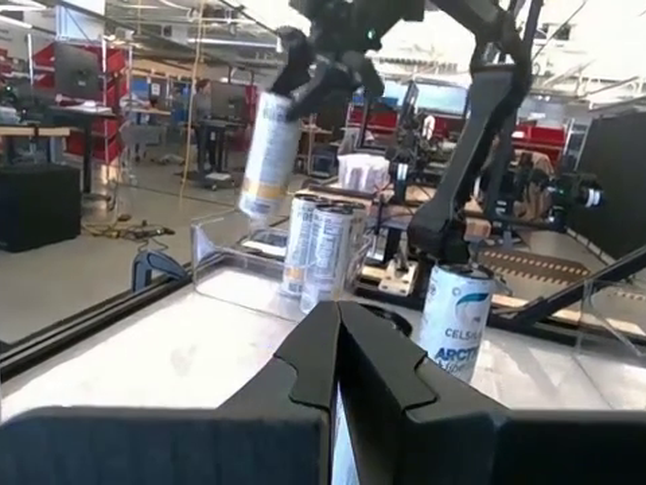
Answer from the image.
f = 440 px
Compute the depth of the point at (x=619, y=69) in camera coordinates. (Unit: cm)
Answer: about 408.4 centimeters
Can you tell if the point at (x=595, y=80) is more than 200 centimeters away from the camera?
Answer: yes
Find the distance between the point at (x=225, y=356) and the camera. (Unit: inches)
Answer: about 19.7 inches
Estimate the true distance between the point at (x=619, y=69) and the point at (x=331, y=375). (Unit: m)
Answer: about 5.093 meters
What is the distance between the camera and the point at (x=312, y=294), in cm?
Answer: about 61.2 centimeters
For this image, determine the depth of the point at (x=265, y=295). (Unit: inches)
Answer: about 26.9 inches
